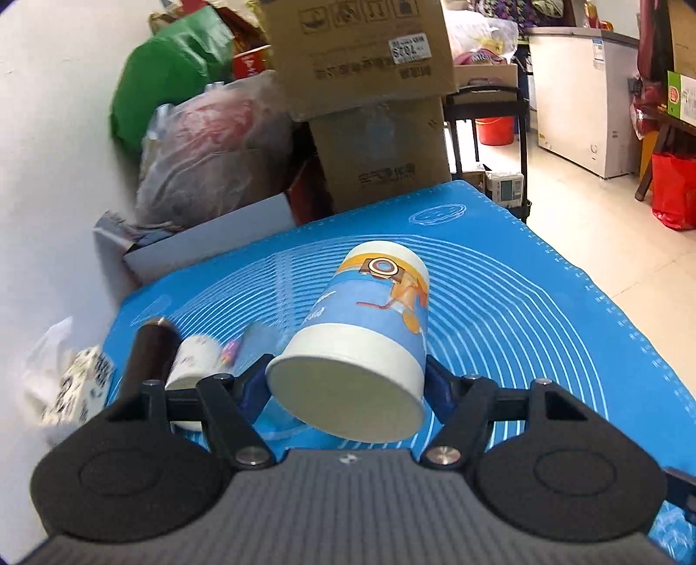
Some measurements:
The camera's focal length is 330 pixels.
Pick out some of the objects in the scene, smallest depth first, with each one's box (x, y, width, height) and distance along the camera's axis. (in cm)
- black cylindrical bottle: [118, 317, 63, 81], 30.2 cm
- cardboard box: [262, 0, 194, 121], 37.8 cm
- green plastic bag: [110, 6, 123, 150], 47.9 cm
- cardboard box: [454, 64, 64, 39], 51.5 cm
- clear plastic bag: [136, 70, 156, 158], 52.2 cm
- clear plastic bag: [443, 10, 76, 54], 52.7 cm
- cardboard box: [309, 96, 143, 116], 55.7 cm
- cardboard box: [93, 193, 203, 106], 57.2 cm
- cardboard box: [461, 170, 26, 26], 66.4 cm
- red bucket: [475, 116, 40, 30], 186.2 cm

